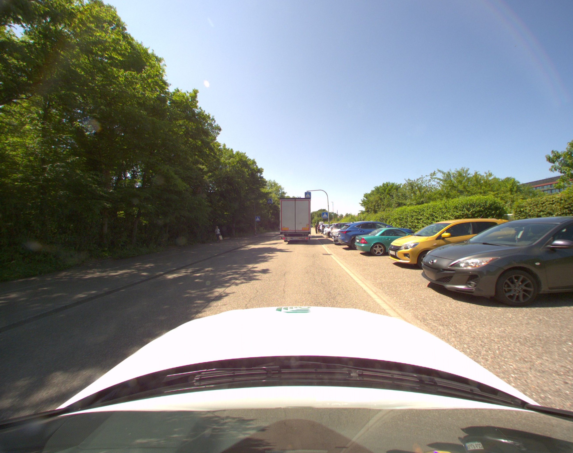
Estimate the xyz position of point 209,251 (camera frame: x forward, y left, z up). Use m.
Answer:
(13.67, 5.20, -1.67)

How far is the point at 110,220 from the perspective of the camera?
39.6ft

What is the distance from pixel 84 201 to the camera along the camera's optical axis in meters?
9.58

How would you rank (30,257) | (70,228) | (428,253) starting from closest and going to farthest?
(428,253) < (30,257) < (70,228)

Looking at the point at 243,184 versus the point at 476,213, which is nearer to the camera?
the point at 476,213

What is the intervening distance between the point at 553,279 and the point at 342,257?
22.6ft

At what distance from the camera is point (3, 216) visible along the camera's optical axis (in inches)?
305

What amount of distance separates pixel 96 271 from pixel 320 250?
10.6m

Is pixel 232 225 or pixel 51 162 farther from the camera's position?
pixel 232 225

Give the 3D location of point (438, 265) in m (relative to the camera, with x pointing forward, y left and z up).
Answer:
(4.34, -3.00, -0.80)

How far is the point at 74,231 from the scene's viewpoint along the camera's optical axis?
1040 cm

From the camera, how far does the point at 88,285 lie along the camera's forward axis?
5948 mm

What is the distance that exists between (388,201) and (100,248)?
39701mm

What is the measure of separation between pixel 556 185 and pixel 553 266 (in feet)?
20.3

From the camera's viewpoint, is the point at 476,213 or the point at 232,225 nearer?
the point at 476,213

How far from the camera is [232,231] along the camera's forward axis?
34.5 metres

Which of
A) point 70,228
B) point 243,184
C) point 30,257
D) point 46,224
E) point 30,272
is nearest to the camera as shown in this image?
point 30,272

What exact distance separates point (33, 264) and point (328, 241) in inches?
671

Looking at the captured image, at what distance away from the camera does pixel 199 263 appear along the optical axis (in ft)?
32.5

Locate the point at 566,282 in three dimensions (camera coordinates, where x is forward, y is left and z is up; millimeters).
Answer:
(3668, -4731, -964)

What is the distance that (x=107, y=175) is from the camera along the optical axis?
11.7m

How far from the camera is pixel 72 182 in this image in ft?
29.3

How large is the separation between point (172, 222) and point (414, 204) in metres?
19.8
